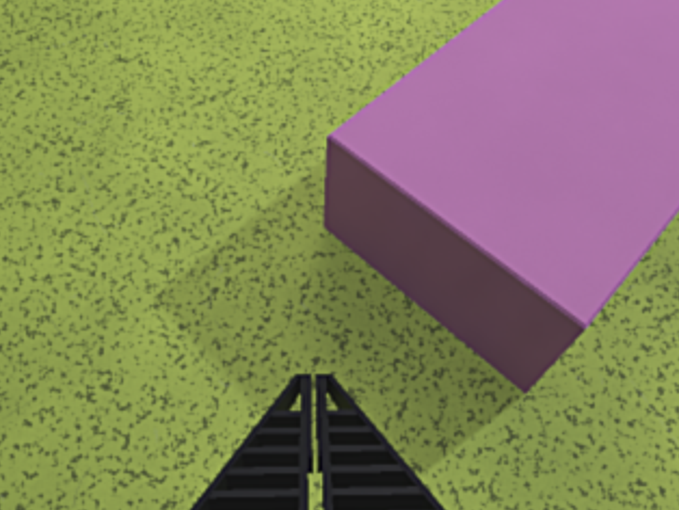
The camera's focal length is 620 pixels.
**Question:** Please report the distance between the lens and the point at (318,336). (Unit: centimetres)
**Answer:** 20.6 centimeters

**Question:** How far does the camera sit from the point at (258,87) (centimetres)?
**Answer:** 26.1 centimeters

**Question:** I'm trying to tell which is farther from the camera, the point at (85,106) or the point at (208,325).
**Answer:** The point at (85,106)

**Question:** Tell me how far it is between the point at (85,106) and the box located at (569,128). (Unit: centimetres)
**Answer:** 18.9 centimeters

